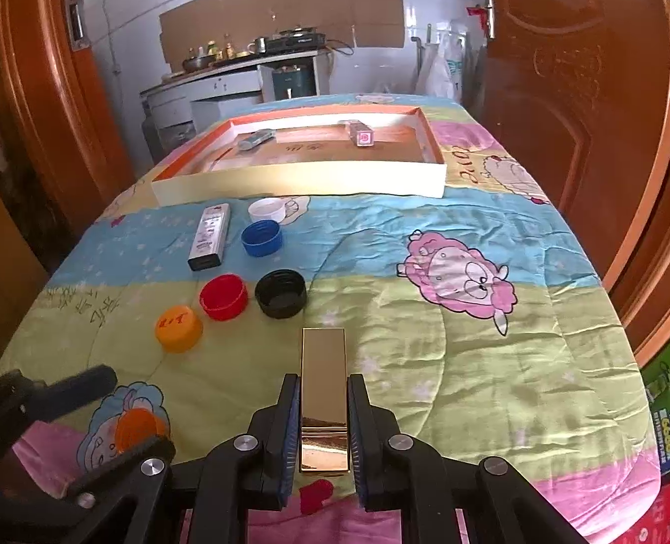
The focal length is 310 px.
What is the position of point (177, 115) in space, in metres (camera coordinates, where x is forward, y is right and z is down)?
(1.667, -1.019, -1.067)

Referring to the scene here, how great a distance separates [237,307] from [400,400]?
4.16 inches

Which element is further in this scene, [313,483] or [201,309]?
[201,309]

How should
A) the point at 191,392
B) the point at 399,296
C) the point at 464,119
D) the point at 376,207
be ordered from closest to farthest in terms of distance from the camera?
the point at 191,392
the point at 399,296
the point at 376,207
the point at 464,119

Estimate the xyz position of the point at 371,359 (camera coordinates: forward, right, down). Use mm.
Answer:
(149, 19, 44)

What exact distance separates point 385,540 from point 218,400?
0.104 meters

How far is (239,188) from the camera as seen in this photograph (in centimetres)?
28.0

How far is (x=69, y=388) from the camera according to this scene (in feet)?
0.351

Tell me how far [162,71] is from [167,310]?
2.697 meters

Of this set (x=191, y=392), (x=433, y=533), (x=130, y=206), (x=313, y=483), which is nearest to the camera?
(x=433, y=533)

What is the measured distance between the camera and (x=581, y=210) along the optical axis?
0.479 meters

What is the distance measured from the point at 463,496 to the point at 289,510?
0.076 metres

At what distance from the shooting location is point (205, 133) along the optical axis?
20.62 inches

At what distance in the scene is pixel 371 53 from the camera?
170.2 cm

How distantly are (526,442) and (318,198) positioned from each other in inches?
9.42

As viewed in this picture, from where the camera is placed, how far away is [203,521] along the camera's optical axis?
0.044 meters

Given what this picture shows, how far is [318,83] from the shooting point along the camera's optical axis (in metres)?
1.510

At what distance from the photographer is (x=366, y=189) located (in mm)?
265

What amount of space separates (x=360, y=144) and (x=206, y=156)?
21.3cm

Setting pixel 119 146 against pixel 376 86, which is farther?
pixel 376 86

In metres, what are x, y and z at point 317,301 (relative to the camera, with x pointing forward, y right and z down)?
(0.182, -0.010, 0.018)

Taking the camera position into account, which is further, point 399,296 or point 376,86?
point 376,86

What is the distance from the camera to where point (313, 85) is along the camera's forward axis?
1597 millimetres
